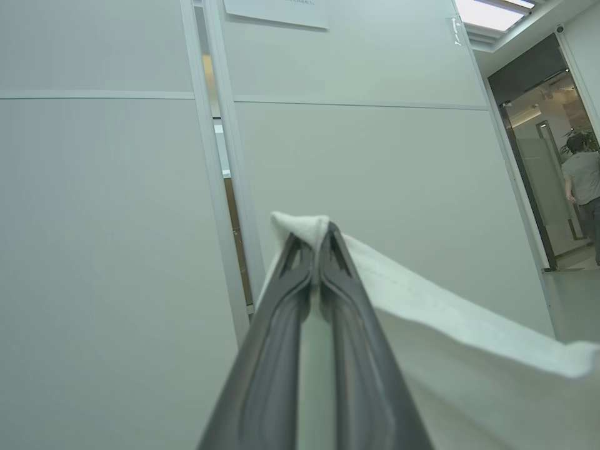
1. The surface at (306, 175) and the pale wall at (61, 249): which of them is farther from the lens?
surface at (306, 175)
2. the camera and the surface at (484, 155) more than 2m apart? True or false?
False.
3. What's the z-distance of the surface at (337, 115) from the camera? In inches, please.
31
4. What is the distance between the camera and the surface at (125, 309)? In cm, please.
57
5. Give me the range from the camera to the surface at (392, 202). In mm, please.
824
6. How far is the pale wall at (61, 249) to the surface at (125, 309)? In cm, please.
16
